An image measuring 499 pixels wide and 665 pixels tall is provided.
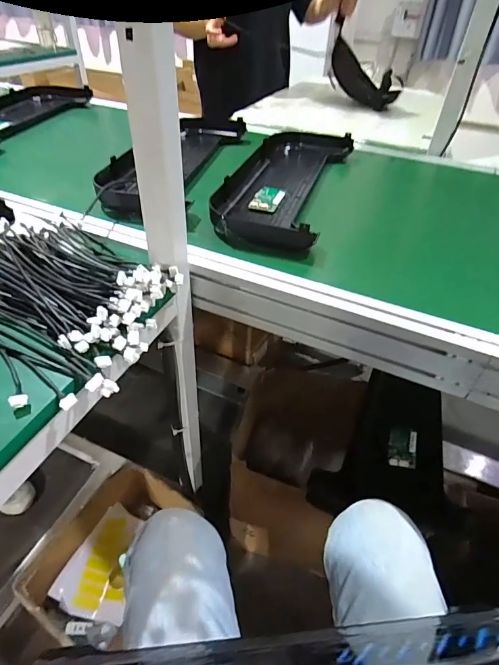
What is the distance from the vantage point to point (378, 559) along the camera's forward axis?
486 mm

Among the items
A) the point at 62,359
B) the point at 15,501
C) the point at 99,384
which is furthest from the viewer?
the point at 15,501

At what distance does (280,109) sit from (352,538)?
114.9 centimetres

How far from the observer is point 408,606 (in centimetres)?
44.0

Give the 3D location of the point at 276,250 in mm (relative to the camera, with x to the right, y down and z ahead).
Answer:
(40, -124, 598)

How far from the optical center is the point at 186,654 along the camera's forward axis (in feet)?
1.146

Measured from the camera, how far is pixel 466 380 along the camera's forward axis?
48.9cm

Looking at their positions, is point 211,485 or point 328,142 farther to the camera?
point 211,485

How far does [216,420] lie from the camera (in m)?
1.374

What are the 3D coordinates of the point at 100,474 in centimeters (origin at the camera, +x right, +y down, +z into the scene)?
(-40.5, 38.5, 107.3)

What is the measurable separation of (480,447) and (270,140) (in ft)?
4.078

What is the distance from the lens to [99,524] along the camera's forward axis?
97.3 cm

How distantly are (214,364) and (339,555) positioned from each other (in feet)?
2.745

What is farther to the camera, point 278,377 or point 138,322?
point 278,377

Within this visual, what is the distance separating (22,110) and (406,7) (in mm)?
2173

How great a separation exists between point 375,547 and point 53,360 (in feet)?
1.473

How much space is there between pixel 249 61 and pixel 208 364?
98.1 cm

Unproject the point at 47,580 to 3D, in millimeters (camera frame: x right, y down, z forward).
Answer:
(-436, 535, 853)

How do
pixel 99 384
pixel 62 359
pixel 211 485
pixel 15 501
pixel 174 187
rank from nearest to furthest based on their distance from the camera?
pixel 99 384, pixel 62 359, pixel 174 187, pixel 15 501, pixel 211 485

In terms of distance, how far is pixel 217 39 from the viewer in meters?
1.119

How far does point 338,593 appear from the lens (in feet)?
1.613

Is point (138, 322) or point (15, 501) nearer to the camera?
point (138, 322)

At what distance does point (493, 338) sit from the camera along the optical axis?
46.4cm
